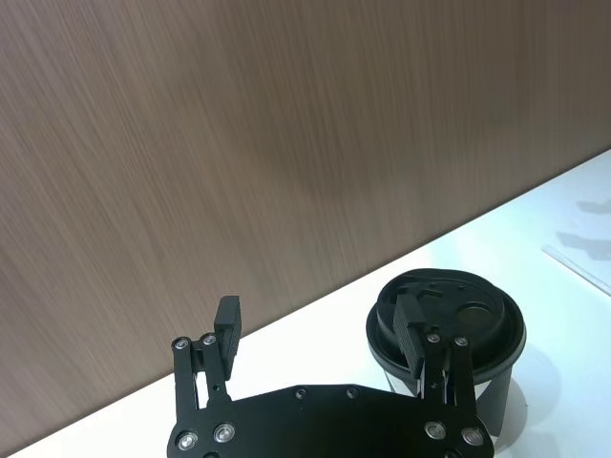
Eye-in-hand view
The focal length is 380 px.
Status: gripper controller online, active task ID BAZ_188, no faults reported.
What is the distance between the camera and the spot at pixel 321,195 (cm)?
41.0 cm
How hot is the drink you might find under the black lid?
I can't tell from the photo how hot it is, or whether there's a drink inside at all.
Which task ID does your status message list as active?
The active task ID is BAZ_188.
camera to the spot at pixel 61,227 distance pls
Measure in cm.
31.4 cm
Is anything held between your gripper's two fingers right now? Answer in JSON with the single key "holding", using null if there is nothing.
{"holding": null}
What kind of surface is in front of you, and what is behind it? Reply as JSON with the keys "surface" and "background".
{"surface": "plain white surface", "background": "brown wood-grain panel"}
